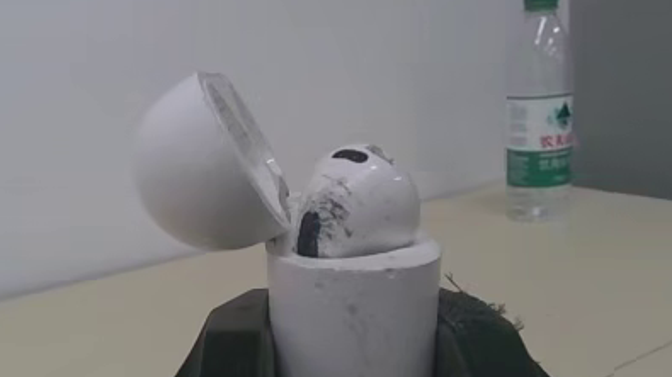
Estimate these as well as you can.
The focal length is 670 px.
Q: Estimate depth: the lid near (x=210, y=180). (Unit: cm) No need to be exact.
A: 7 cm
